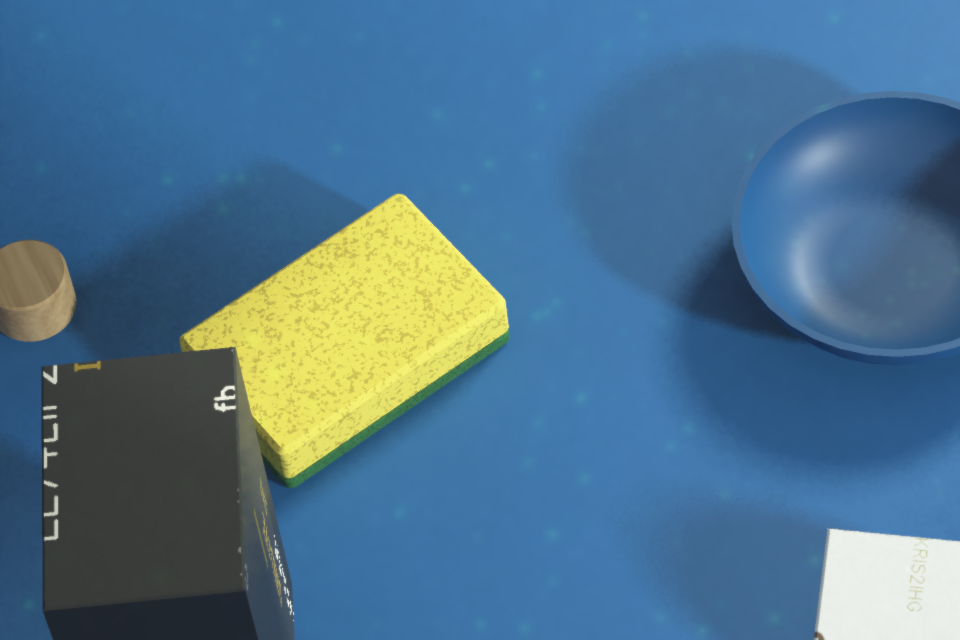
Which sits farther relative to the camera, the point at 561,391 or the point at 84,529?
the point at 561,391

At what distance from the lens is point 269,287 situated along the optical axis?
1.375 m

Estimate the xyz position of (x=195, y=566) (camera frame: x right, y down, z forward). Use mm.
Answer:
(-88, 76, 1162)

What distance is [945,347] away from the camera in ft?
4.370

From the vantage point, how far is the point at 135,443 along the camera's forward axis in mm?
1189

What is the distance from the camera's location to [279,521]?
1.349 metres

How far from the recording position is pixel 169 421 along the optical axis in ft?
3.911

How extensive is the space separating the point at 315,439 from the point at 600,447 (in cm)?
10.3

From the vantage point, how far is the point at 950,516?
4.361ft

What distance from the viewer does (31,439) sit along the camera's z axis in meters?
1.377

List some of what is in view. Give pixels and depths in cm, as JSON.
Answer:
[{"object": "box", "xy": [158, 504], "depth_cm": 117.5}, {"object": "bowl", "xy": [859, 227], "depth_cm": 139.6}]

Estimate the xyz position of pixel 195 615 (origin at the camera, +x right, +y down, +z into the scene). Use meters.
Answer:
(-0.088, 0.092, 1.167)

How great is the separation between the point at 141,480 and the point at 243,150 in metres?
0.287

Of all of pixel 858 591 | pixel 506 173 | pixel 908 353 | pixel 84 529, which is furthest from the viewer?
pixel 506 173

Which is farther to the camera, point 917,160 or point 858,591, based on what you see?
point 917,160

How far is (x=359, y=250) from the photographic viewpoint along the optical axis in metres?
1.381

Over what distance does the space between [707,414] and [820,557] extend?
0.237 ft

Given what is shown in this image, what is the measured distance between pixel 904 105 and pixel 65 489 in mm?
384
